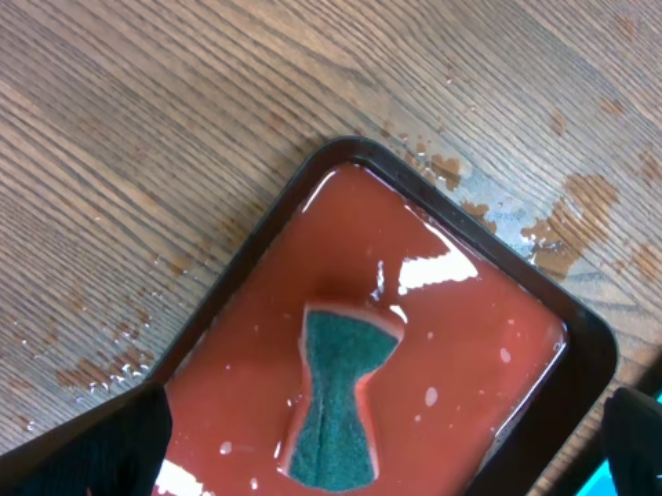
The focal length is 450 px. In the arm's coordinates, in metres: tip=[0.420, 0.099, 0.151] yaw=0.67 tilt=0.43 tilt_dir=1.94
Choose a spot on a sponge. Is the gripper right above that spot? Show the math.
Sponge: pixel (350, 336)
Spot straight below the gripper: (348, 296)
Offset right in the picture ≈ 0.000 m
Offset up in the picture ≈ -0.016 m
Picture right, in the arm's axes = (cos(yaw), sin(yaw)) = (cos(0.67), sin(0.67)) = (0.784, 0.621)
Picture up, in the arm's axes = (-sin(yaw), cos(yaw)) = (-0.621, 0.784)
Move = offset right * picture right + offset up * picture up = 0.000 * (0.784, 0.621) + (-0.016) * (-0.621, 0.784) = (0.010, -0.013) m
New position = tip + move = (0.420, 0.099) + (0.010, -0.013) = (0.430, 0.086) m
Length of the move = sqrt(0.010^2 + (-0.013)^2) = 0.016 m
Lined up (within 0.02 m)? 0.016 < 0.02, so yes
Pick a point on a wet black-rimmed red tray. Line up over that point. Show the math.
Wet black-rimmed red tray: pixel (571, 387)
Spot straight below the gripper: (348, 296)
Offset right in the picture ≈ 0.124 m
Offset up in the picture ≈ -0.051 m
Picture right, in the arm's axes = (cos(yaw), sin(yaw)) = (cos(0.67), sin(0.67)) = (0.784, 0.621)
Picture up, in the arm's axes = (-sin(yaw), cos(yaw)) = (-0.621, 0.784)
Move = offset right * picture right + offset up * picture up = 0.124 * (0.784, 0.621) + (-0.051) * (-0.621, 0.784) = (0.129, 0.037) m
New position = tip + move = (0.420, 0.099) + (0.129, 0.037) = (0.549, 0.136) m
Length of the move = sqrt(0.129^2 + 0.037^2) = 0.134 m
Lined up before moving (within 0.02 m)? 0.134 >= 0.02, so no
